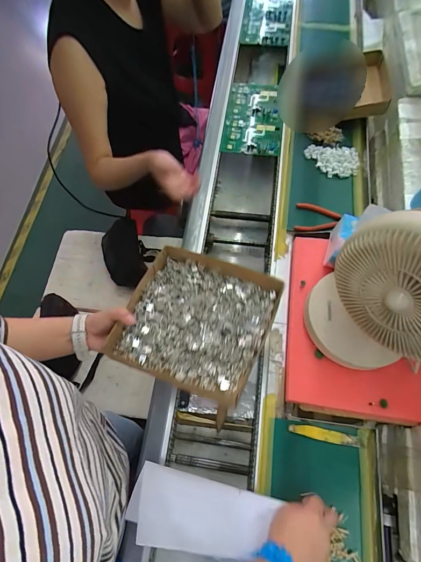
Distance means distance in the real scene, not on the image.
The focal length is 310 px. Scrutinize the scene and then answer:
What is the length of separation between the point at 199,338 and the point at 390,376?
13.83 inches

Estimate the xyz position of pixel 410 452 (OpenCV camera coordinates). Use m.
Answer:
(0.350, 0.306, 0.527)

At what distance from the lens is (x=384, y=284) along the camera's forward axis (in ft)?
1.400

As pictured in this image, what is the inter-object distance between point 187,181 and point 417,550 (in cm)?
76.2

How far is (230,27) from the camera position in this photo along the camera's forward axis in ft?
3.572

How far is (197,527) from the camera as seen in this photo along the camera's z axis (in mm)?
405

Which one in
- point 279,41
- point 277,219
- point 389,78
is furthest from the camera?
point 279,41

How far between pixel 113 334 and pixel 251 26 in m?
0.977

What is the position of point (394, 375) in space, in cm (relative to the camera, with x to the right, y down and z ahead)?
(31.9, 17.1, 54.1)

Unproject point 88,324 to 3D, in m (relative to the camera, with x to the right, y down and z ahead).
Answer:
(-0.193, 0.073, 0.471)

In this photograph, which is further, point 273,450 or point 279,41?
point 279,41

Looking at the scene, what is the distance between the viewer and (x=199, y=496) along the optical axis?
43.0 centimetres

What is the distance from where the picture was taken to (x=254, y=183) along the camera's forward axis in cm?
100.4

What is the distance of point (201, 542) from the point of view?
1.286 ft

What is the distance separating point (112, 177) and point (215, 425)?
626 millimetres

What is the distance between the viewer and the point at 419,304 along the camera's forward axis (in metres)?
0.399

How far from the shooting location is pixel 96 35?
2.453 feet

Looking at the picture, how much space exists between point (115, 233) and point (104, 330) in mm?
573

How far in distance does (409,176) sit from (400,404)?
50.6 centimetres

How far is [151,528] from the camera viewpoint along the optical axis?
15.72 inches

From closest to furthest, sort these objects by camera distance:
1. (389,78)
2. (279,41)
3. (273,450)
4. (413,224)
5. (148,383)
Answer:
(413,224) → (273,450) → (148,383) → (389,78) → (279,41)

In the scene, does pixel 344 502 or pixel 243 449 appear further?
pixel 243 449

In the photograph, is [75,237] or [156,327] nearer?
[156,327]
